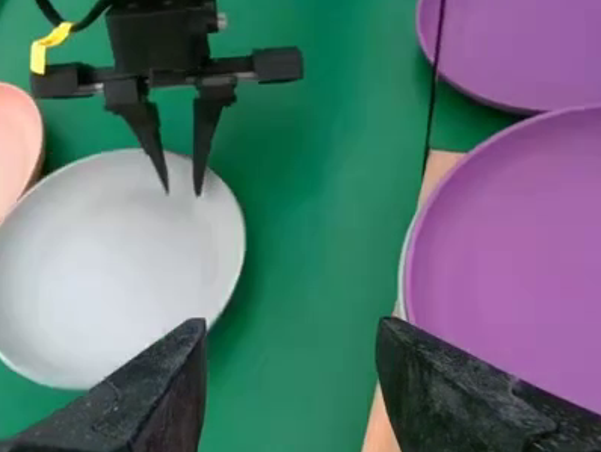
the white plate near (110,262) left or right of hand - Left
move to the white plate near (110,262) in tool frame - Left by 5 inches / down by 3 inches / forward by 10 inches
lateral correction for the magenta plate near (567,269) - Right
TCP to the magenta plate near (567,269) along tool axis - 5 inches
